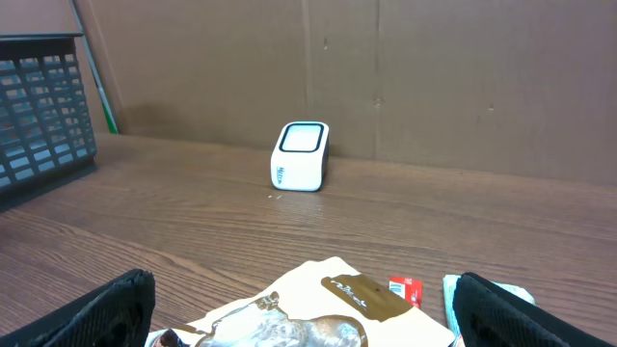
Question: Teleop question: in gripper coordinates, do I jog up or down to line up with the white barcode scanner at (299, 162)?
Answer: down

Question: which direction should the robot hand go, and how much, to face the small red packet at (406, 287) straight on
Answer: right 0.104 m / down 0.174 m

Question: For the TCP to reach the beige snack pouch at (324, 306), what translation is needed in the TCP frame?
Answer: right 0.016 m / down 0.158 m / forward 0.136 m

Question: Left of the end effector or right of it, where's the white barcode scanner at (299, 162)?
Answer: left

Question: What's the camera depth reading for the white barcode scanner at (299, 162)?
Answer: 0.526 m

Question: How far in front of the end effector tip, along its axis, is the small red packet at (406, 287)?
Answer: 0.176 m

